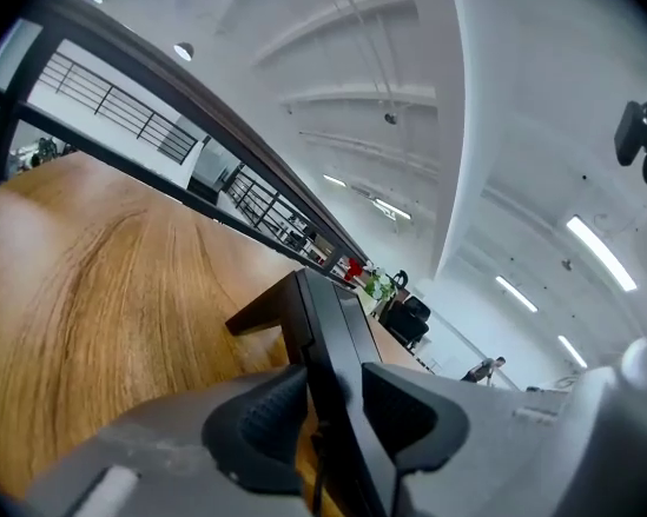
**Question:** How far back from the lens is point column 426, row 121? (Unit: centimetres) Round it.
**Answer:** I'd say 231 centimetres.

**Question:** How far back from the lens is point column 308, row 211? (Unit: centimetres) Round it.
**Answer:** I'd say 70 centimetres.

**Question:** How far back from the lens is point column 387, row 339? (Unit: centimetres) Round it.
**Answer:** I'd say 59 centimetres.

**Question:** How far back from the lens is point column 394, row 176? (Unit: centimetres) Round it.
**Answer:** I'd say 410 centimetres.

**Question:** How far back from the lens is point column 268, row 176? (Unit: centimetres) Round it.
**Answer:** I'd say 52 centimetres.

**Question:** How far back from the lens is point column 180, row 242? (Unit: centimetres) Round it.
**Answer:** I'd say 21 centimetres.

